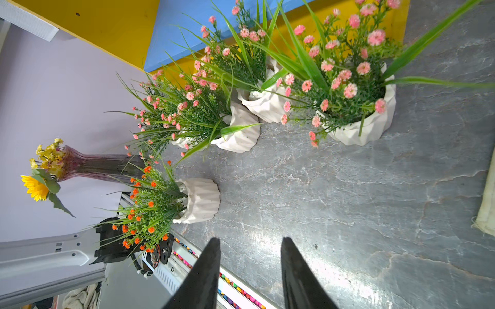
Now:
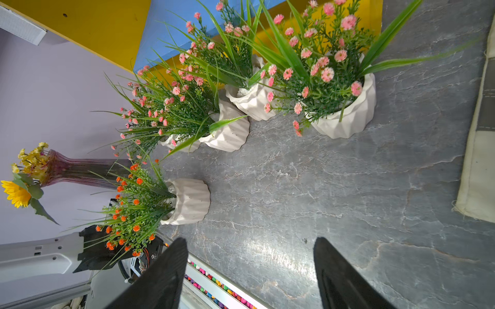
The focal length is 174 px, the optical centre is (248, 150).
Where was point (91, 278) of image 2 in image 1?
[105, 266]
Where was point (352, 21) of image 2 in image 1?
[380, 37]
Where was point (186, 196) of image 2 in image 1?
[197, 197]
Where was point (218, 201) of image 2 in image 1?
[227, 201]
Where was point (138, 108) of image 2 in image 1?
[149, 108]
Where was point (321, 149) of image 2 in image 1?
[334, 155]
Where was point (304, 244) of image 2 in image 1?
[314, 249]
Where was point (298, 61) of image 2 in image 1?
[317, 72]
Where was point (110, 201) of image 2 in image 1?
[122, 194]
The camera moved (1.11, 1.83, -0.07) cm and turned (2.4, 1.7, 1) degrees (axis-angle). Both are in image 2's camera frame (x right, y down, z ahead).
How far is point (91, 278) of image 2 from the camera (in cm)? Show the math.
Same point in image 1: (105, 266)
Lens distortion: small, but non-square pixels can throw off triangulation
Depth ≈ 63.4 cm
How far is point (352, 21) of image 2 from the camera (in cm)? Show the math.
Same point in image 1: (380, 37)
Lens distortion: small, but non-square pixels can throw off triangulation
Depth ≈ 12.8 cm
